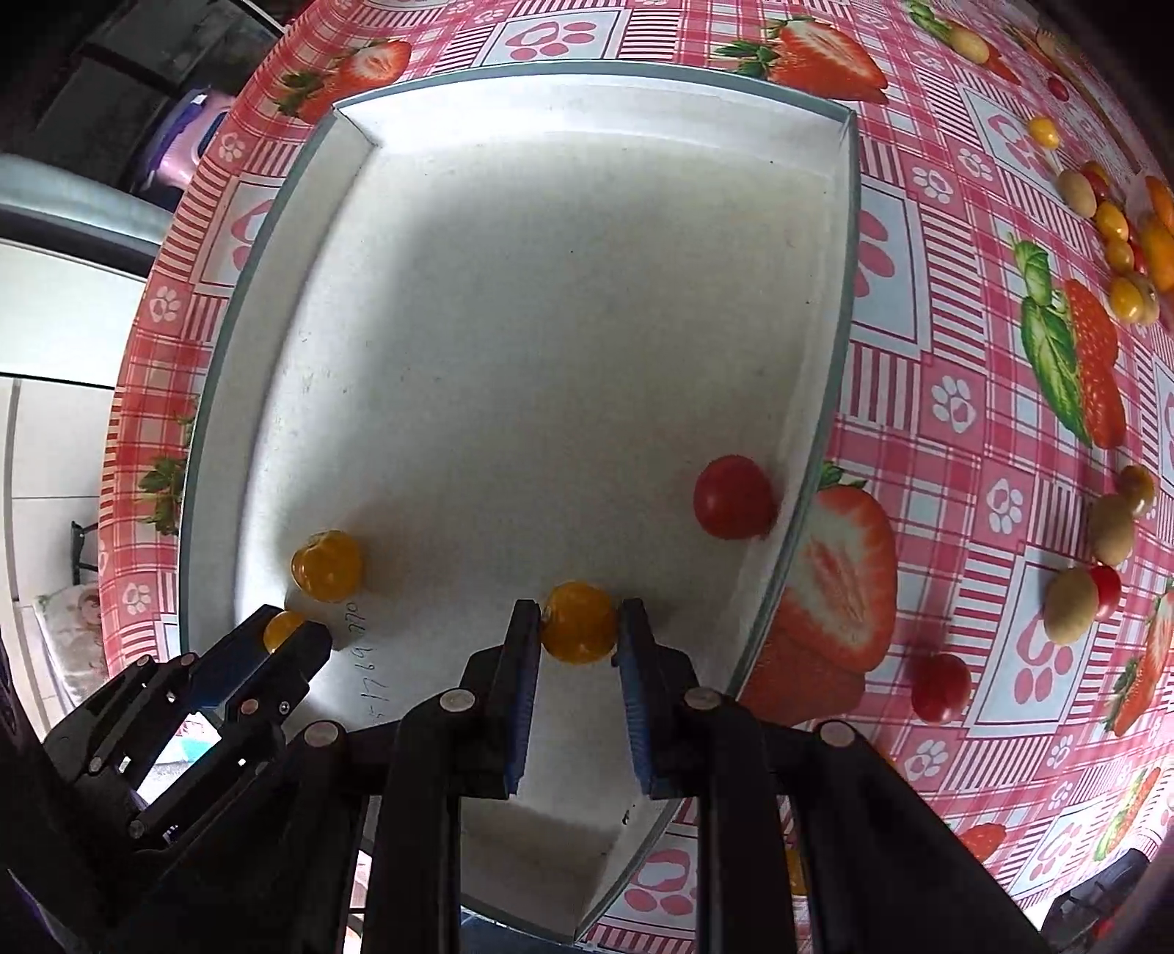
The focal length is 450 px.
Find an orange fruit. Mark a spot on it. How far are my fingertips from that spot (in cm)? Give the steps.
Where the fingertips would meet: pixel (580, 624), depth ≈ 12.9 cm
Orange fruit: pixel (580, 614), depth ≈ 11.3 cm
Forward = object depth - fingertip depth = 11.3 - 12.9 = -1.6 cm
Right of the fingertips ≈ 0.0 cm
Down from the fingertips ≈ -0.7 cm
Straight-line distance = √(forward² + right² + down²) = √((-1.6)² + 0.0² + (-0.7)²) = 1.7 cm
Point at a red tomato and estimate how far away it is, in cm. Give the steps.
Location: (731, 494)
Opposite edges: (734, 455), (734, 539)
Size in pixels = 539 - 455 = 84 px
True size ≈ 2.1 cm
Distance = focal length · true size / size in pixels = 450 · 2.1 / 84 = 11.2 cm
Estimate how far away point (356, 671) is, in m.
0.150
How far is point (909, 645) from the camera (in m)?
0.109
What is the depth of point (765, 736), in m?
0.070
